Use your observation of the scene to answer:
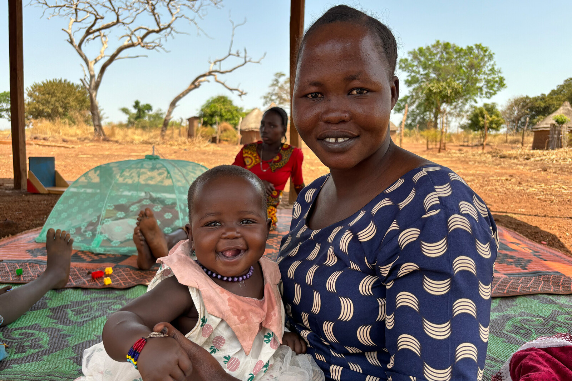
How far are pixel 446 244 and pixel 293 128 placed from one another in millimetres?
4956

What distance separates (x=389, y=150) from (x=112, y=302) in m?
2.30

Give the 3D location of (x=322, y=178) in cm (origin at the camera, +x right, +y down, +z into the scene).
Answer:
(15, -5, 163)

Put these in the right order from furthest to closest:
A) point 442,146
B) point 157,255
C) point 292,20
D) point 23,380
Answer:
point 442,146
point 292,20
point 157,255
point 23,380

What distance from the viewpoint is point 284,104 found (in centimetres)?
3203

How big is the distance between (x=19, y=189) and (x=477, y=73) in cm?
3096

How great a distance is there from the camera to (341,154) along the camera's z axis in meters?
1.14

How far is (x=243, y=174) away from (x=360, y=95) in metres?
0.52

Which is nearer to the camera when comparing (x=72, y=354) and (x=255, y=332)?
(x=255, y=332)

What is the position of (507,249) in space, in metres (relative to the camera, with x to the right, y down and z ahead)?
(2.30, 0.61, 3.97)

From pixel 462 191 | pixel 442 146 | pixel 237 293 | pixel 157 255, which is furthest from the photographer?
pixel 442 146

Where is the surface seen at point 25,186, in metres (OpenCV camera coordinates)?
(-5.00, -0.07, 7.32)

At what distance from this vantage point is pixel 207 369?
1.05 metres

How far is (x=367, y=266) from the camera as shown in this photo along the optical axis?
1015 mm

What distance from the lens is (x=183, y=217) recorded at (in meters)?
4.12

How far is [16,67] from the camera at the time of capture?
21.9 ft

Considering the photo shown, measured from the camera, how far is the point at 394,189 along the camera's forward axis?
1053 millimetres

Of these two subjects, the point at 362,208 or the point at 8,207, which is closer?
the point at 362,208

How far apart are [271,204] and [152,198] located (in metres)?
1.40

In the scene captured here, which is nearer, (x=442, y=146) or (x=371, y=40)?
(x=371, y=40)

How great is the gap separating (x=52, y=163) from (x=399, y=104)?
113ft

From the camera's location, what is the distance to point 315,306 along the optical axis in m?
1.15

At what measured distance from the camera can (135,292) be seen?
2.85 meters
